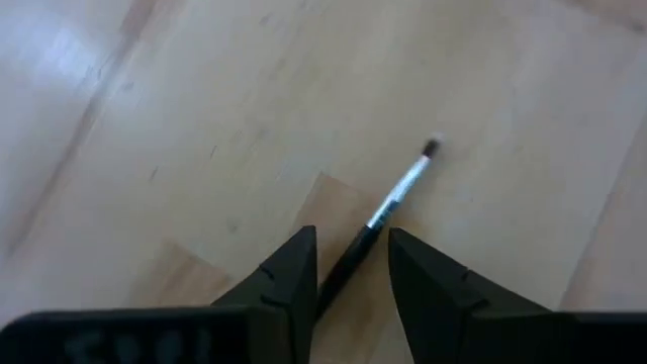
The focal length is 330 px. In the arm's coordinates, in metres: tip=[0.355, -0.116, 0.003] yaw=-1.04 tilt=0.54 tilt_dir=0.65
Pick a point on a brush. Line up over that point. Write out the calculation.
Brush: at (389, 208)
Going straight down, the gripper lands at: (356, 241)
Error right in the picture ≈ 0.010 m
Error up in the picture ≈ 0.011 m
Picture right, in the arm's axes = (cos(yaw), sin(yaw)) = (cos(-1.04), sin(-1.04)) = (0.506, -0.862)
Picture up, in the arm's axes = (-sin(yaw), cos(yaw)) = (0.862, 0.506)
Move = error right × picture right + error up × picture up = 0.010 × (0.506, -0.862) + 0.011 × (0.862, 0.506) = (0.015, -0.003) m
Target = tip + move = (0.355, -0.116) + (0.015, -0.003) = (0.370, -0.119) m
Distance to move = √(0.015² + (-0.003)²) = 0.015 m
Lined up to begin with (within 0.02 m)? 0.015 < 0.02, so yes
